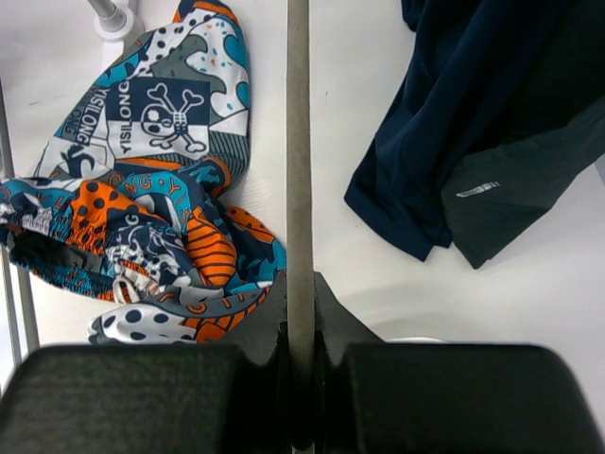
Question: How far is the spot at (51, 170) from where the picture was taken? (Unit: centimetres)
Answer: Around 46.6 centimetres.

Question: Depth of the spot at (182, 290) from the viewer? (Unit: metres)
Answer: 0.285 metres, roughly.

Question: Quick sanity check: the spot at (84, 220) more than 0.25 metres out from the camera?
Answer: Yes

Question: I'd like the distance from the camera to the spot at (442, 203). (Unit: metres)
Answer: Around 0.401 metres.

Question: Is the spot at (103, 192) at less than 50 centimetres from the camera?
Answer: Yes

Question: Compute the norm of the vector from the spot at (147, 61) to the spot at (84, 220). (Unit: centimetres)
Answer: Roughly 22.2 centimetres.

